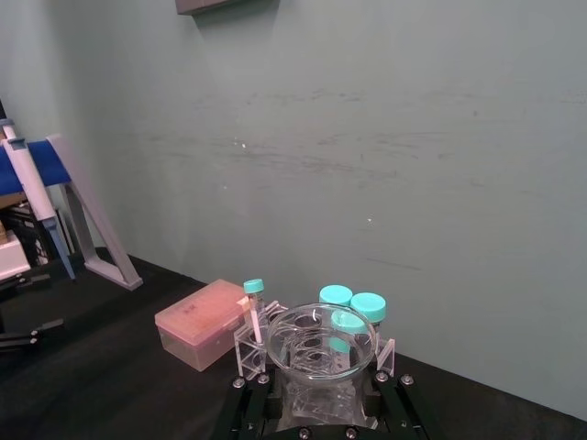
Given the spot at pixel column 401, row 24 and the spot at pixel column 212, row 307, the farther one from the lens is the spot at pixel column 401, row 24.
The spot at pixel column 277, row 305 and the spot at pixel column 212, row 307 sit about 9.6 cm from each other.
Looking through the camera, the spot at pixel column 379, row 58 is about 61.8 cm away.
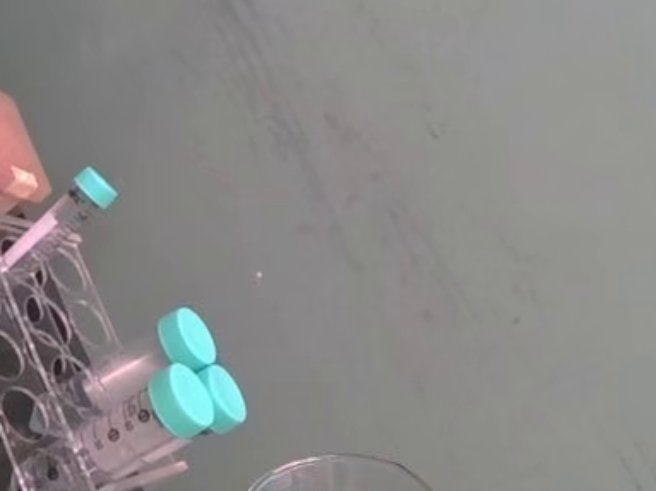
Given the spot at pixel column 125, row 154 and the spot at pixel column 536, row 136, the farther one from the lens is the spot at pixel column 125, row 154.
The spot at pixel column 77, row 206 and the spot at pixel column 489, row 82 sit about 47.7 cm from each other.
Looking through the camera, the spot at pixel column 175, row 435 is about 29.4 cm away.
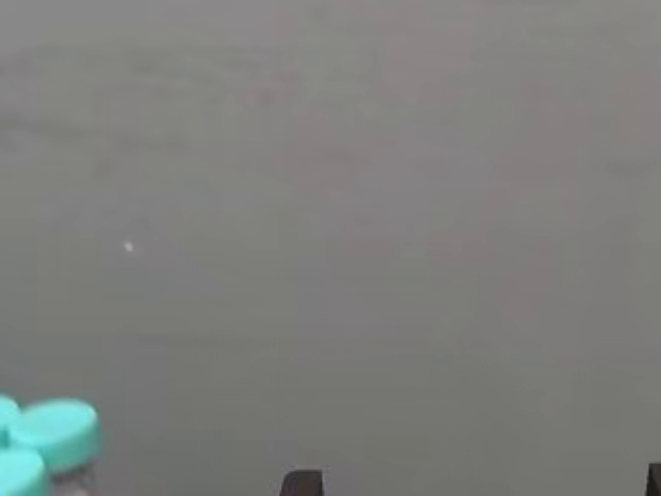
The spot at pixel column 243, row 117 and the spot at pixel column 245, row 301 sit about 16.6 cm from each other.
Looking through the camera, the spot at pixel column 386, row 231 is about 67.6 cm away.
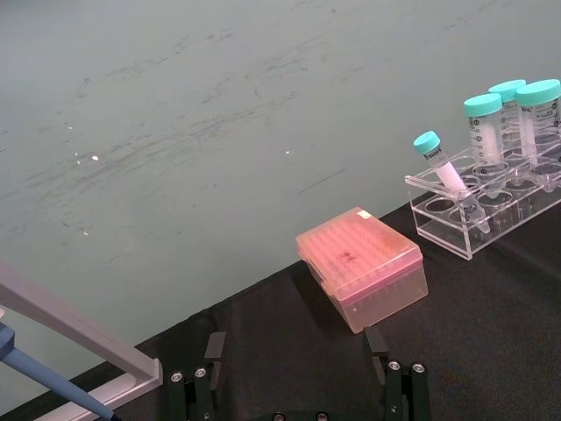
The spot at pixel column 286, row 303 and the spot at pixel column 265, row 61 sit about 44.8 cm from each other.
Looking through the camera, the spot at pixel column 319, row 292 is about 37.5 cm away.
